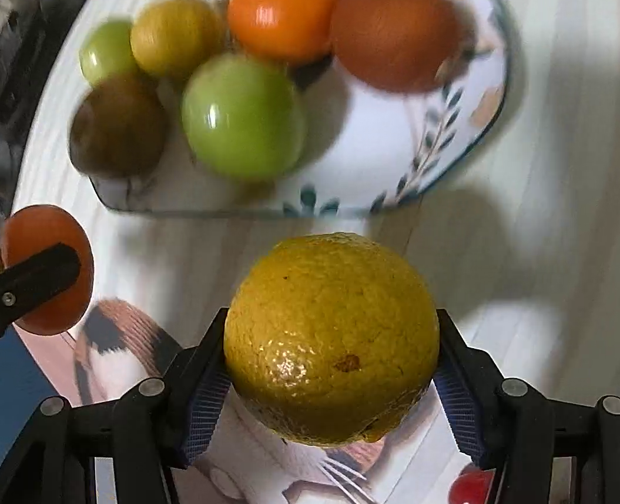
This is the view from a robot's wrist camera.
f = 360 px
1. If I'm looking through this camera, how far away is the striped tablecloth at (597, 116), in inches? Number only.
4.5
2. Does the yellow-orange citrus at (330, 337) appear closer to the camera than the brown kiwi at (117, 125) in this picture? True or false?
true
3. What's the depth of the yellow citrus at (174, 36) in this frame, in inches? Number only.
5.7
